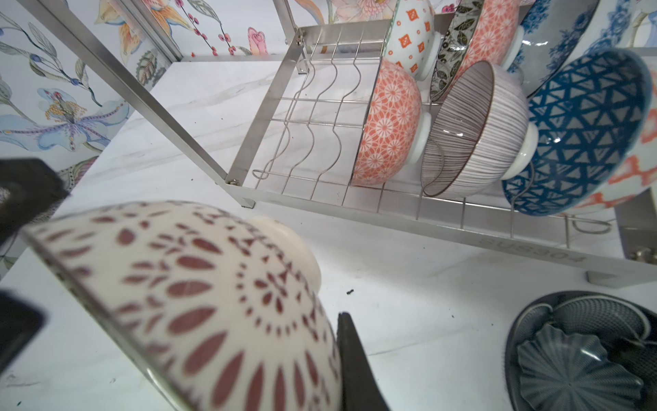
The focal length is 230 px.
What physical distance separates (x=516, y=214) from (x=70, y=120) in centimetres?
79.0

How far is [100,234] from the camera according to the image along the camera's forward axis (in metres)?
0.042

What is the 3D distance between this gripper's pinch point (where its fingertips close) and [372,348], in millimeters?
162

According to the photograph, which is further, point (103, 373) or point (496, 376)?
point (103, 373)

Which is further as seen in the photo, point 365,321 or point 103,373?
point 103,373

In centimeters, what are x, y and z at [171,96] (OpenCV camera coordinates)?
(-33.5, -20.7, 51.8)

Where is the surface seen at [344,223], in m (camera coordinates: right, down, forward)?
(0.030, 0.034, 0.284)

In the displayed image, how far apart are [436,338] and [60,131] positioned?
73.8cm

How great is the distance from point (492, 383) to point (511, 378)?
5.7 cm

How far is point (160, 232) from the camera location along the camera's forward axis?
4.9cm

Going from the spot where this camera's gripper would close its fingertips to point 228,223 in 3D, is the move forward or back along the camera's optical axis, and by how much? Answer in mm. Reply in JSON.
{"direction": "back", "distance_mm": 30}

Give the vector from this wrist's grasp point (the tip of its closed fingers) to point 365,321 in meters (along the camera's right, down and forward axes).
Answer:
(0.048, 0.069, 0.137)

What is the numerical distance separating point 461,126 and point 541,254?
0.126 meters

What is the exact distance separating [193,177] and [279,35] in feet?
1.088

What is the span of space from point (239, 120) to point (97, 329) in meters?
0.351

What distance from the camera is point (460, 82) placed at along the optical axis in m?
0.219

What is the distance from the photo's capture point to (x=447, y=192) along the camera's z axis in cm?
18.8

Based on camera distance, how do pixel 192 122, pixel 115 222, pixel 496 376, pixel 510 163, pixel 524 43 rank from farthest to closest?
pixel 192 122 → pixel 524 43 → pixel 496 376 → pixel 510 163 → pixel 115 222

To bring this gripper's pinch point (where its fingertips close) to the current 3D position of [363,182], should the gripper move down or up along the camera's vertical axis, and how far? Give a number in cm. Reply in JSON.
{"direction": "up", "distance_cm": 6.1}

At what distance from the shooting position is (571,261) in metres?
0.178

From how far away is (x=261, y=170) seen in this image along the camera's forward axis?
0.351m

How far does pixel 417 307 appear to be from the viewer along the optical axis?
225 mm

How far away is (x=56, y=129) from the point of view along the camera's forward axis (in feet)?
1.535

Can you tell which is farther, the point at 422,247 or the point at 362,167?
the point at 422,247

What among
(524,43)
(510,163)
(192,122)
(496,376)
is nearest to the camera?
(510,163)

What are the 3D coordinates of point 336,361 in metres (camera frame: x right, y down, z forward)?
(0.005, 0.043, 0.063)

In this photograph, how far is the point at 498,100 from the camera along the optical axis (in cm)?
15.3
